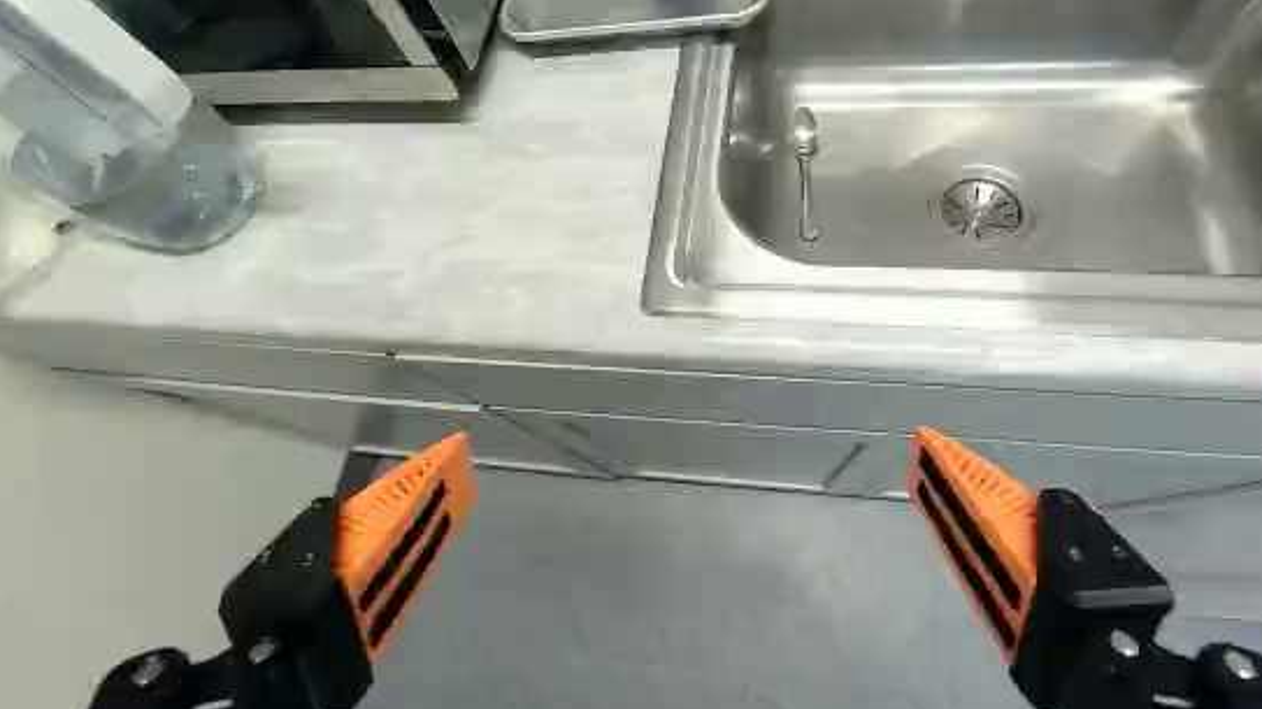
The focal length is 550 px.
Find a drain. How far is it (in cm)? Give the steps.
Position in the image: (981, 210)
Opposite edges: (940, 209), (1023, 209)
Size in pixels = 1023 − 940 = 83 px
Actual size ≈ 8.9 cm
Distance = focal length × actual size / size in pixels = 550 × 8.9 / 83 = 59.0 cm
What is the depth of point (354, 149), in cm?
47.8
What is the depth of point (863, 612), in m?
1.026
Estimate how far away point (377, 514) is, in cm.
13.4
